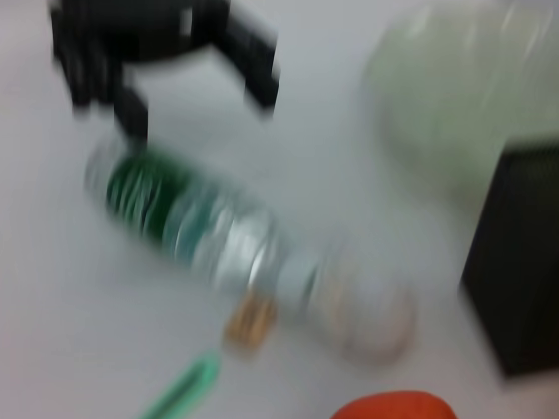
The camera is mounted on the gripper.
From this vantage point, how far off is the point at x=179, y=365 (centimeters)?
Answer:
36.1
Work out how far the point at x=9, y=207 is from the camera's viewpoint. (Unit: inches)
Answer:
17.9
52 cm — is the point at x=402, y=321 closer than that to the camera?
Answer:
Yes.
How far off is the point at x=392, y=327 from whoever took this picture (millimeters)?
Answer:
375
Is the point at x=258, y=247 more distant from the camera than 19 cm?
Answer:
Yes.
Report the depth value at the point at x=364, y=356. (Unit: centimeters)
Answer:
36.5
